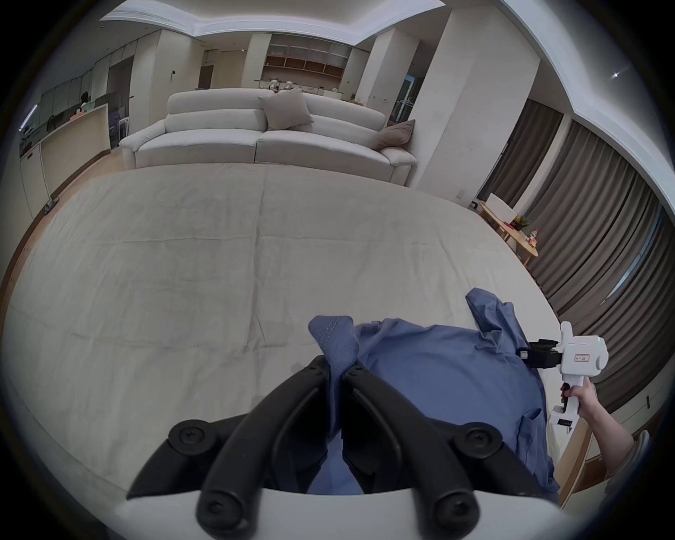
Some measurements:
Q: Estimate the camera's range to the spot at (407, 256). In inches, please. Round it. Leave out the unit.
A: 17
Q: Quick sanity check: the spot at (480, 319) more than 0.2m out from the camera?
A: Yes
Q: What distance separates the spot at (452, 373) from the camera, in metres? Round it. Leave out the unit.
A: 0.21
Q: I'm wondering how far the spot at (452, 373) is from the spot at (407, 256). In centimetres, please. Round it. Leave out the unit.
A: 27
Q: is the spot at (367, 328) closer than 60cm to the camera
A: Yes
